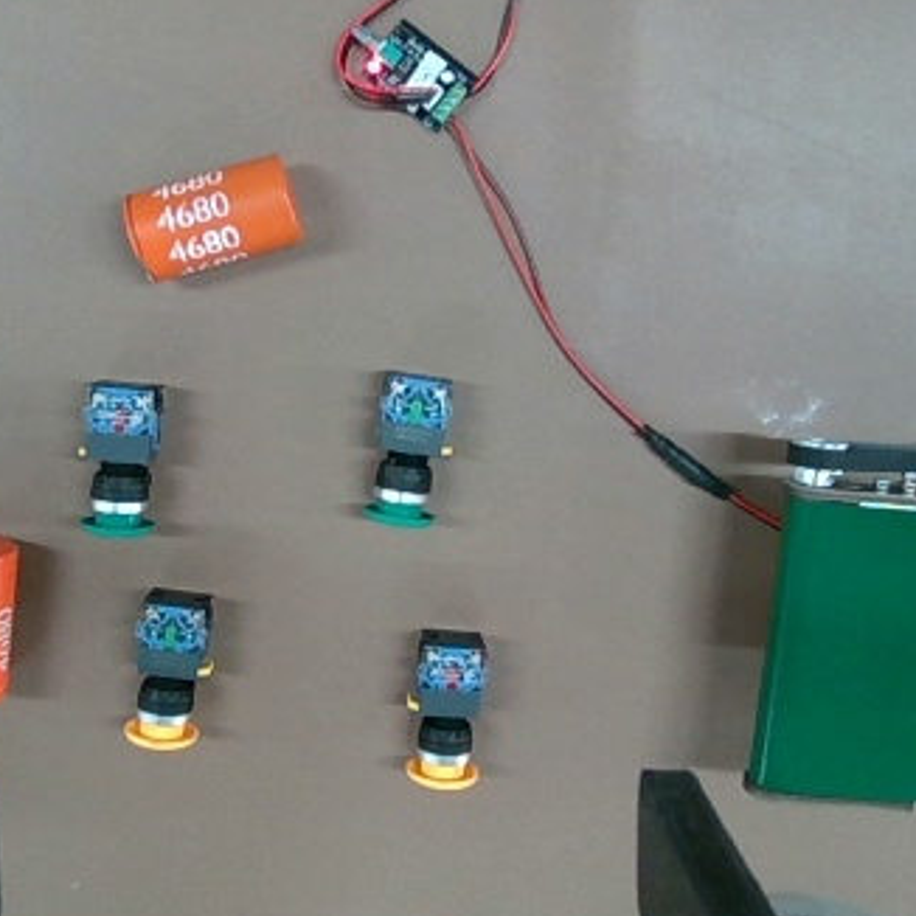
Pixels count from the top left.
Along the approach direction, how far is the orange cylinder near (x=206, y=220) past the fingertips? 370 millimetres
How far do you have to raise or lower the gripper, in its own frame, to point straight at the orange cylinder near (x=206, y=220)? 110 millimetres up
